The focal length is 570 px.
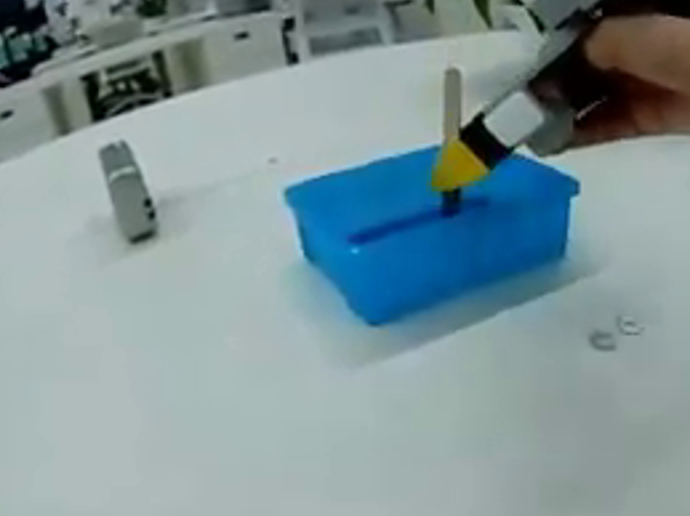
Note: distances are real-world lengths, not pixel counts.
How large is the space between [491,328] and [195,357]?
0.573 feet

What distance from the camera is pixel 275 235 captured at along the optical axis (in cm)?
45.0

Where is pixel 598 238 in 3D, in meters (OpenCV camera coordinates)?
(0.186, -0.020, 0.386)

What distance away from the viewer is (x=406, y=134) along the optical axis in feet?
2.063

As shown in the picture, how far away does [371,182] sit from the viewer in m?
0.410

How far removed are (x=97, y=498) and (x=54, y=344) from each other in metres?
0.162

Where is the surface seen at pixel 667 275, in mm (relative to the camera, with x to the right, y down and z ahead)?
(217, 4, 336)

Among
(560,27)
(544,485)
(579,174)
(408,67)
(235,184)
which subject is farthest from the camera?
(408,67)

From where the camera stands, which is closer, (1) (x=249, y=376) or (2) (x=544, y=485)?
(2) (x=544, y=485)

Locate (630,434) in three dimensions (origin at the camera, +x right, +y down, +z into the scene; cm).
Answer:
(13.6, 7.8, 23.1)

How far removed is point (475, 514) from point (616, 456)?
0.073 m

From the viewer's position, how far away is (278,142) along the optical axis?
2.180 feet

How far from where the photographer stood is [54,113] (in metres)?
2.469

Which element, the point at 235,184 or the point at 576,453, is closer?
the point at 576,453

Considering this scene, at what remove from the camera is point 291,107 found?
31.68 inches

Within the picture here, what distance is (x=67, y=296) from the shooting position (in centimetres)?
41.7

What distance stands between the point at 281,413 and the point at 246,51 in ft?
8.481

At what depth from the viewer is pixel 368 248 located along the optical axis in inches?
11.72

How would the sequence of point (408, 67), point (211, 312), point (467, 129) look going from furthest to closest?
point (408, 67), point (211, 312), point (467, 129)

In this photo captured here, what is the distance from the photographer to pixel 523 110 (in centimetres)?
26.5

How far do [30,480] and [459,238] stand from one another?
0.276m

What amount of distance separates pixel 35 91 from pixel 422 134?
2284 millimetres

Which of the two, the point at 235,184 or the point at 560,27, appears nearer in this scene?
the point at 560,27
